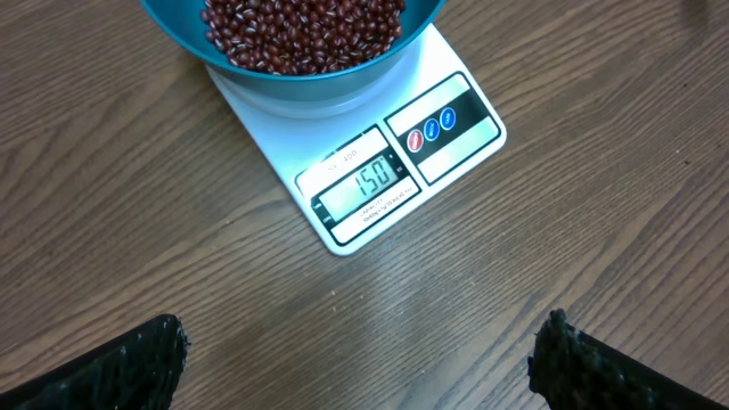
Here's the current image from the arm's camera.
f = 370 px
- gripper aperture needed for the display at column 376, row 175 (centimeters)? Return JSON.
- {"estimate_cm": 2.0}
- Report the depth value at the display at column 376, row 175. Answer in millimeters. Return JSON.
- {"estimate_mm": 249}
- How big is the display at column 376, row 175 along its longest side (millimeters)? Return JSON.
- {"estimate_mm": 52}
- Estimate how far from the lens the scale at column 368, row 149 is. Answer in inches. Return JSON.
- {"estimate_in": 9.8}
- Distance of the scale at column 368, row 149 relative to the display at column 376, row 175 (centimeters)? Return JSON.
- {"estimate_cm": 1.8}
